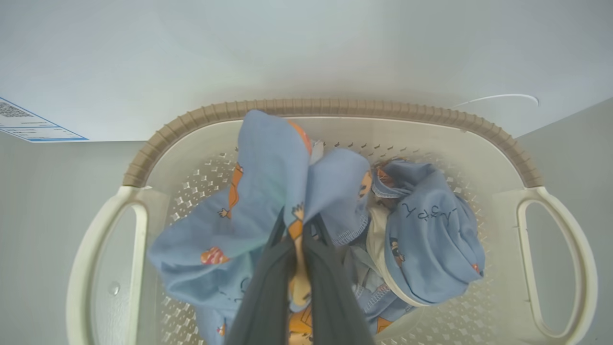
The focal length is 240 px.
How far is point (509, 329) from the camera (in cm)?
17.9
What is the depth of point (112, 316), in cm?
25.4
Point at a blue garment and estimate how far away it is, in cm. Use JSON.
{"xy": [435, 254], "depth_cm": 18.0}
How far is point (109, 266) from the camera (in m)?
0.266
